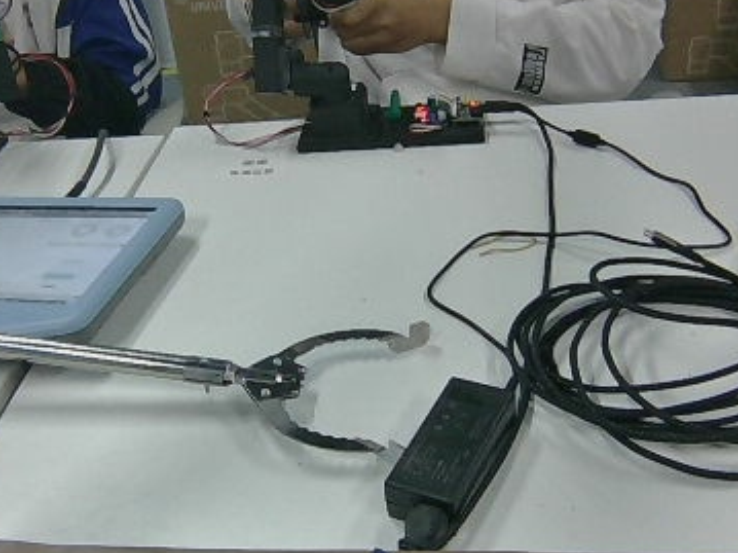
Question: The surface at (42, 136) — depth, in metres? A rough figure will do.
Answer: 1.13

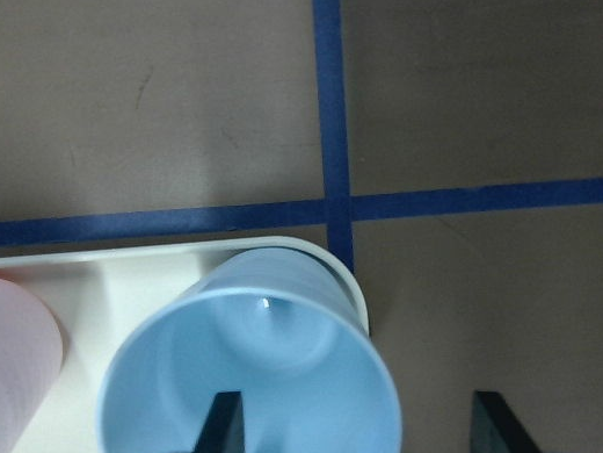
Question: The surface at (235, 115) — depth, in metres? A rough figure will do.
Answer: 0.20

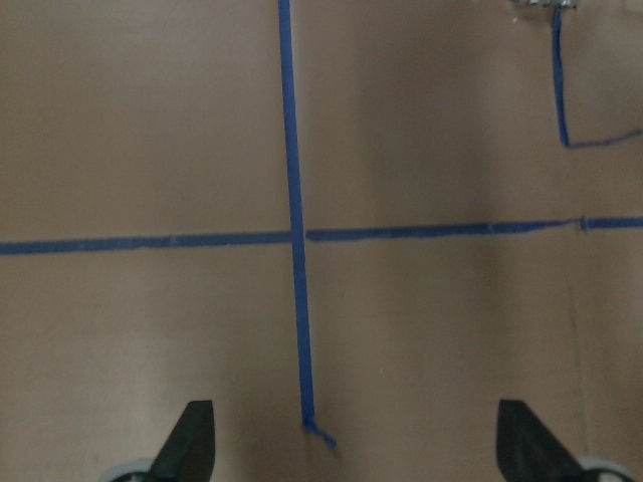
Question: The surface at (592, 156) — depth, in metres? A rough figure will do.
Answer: 0.42

